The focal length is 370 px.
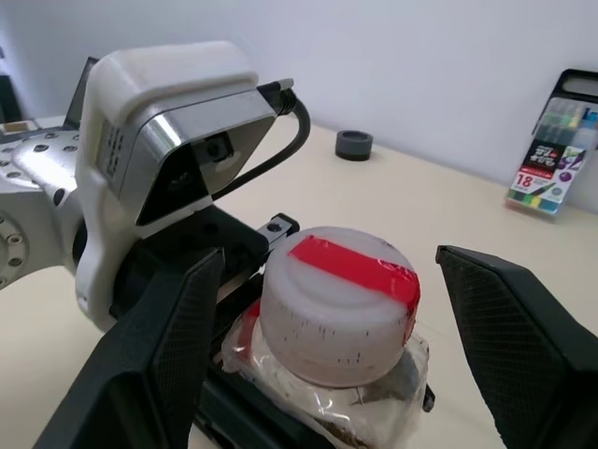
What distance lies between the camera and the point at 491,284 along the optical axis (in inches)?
3.08

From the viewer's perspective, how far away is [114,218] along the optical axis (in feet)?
0.403

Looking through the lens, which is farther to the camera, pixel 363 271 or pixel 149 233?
pixel 149 233

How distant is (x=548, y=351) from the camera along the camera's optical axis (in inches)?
2.43

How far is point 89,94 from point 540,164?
20.78 inches

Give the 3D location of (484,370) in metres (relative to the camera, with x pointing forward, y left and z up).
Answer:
(0.080, -0.042, -0.032)

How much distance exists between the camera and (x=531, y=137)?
18.86 inches

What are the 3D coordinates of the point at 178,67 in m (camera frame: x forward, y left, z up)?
(0.095, 0.030, 0.041)

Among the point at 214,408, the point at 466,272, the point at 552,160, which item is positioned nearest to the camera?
the point at 466,272

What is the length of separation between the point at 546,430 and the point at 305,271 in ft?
0.206

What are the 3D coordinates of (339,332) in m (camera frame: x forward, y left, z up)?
(0.091, -0.011, -0.026)

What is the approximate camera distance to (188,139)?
8.9 cm

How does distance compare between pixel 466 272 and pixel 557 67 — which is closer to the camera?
pixel 466 272

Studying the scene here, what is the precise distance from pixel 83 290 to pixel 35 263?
0.041 meters

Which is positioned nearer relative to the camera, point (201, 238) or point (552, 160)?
point (201, 238)

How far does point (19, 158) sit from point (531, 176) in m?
0.532

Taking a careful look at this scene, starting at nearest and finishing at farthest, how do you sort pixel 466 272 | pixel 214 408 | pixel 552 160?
1. pixel 466 272
2. pixel 214 408
3. pixel 552 160

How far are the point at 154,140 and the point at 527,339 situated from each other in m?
0.089

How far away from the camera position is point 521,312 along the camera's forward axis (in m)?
0.068

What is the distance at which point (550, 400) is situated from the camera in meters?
0.062

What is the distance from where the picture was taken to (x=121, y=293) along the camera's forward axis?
14.1 cm

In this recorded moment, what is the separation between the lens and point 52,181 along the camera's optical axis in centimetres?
14.9
